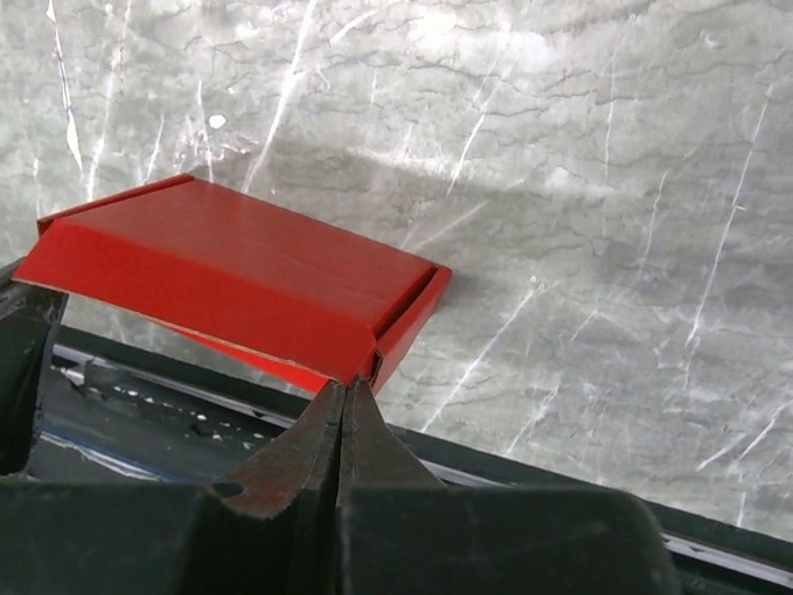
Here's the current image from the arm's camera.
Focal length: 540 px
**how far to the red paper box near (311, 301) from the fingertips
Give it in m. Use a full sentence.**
From the end effector fingertips to the red paper box it is 0.036 m.

